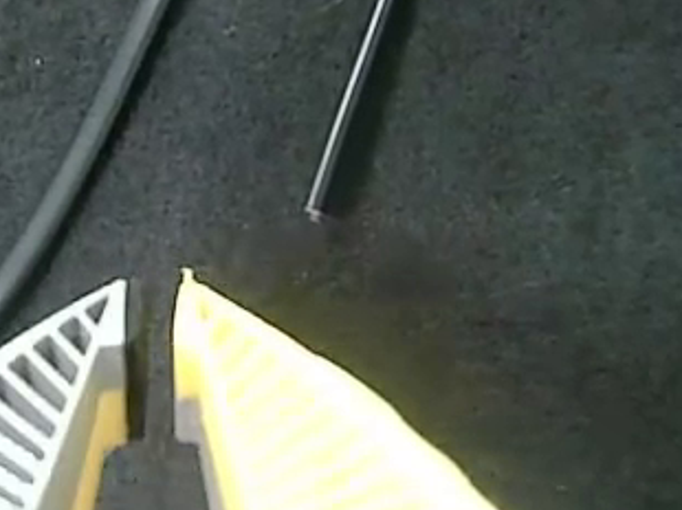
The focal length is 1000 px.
Please estimate how far point (207, 159) lies from point (458, 245). Report lengths in cm.
3.6 cm
Work out how far point (207, 159) is from the camera's viewpoint. Report lengths in cm.
13.9 cm
I'd like to know which is nearer the camera: point (205, 401) or point (546, 25).
Point (205, 401)
How far off is point (458, 245) from whoever took this picture, in cm?
13.6 cm
Which has the lower depth value, point (273, 398) or point (529, 185)?
Point (273, 398)
Say whether point (623, 209) is located less than 8 cm from the camera that shot this.
No
